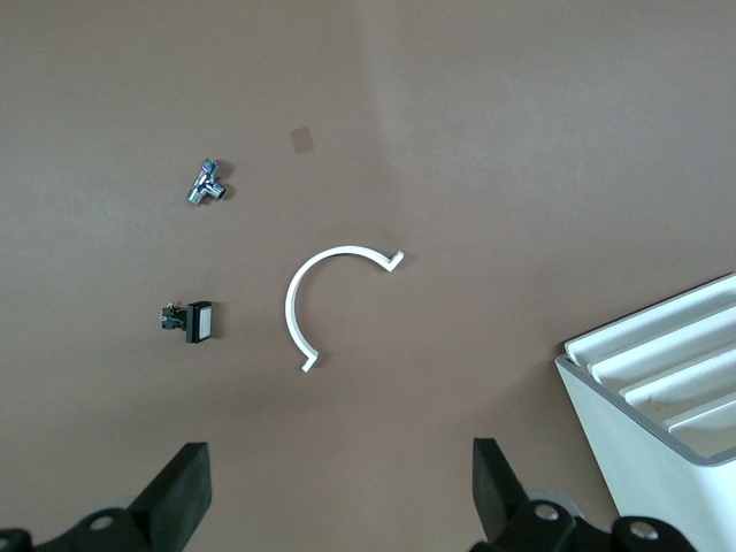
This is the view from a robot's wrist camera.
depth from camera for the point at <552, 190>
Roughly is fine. Approximately 568 millimeters.
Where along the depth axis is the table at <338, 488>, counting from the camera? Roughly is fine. Its depth is about 620 millimeters.
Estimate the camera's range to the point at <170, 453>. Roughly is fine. About 615 millimeters.
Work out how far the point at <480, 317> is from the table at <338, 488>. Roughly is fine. I'd say 308 millimeters.
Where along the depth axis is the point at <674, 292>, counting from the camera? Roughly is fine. About 582 millimeters.
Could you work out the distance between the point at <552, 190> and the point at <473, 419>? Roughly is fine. It's about 320 millimeters.
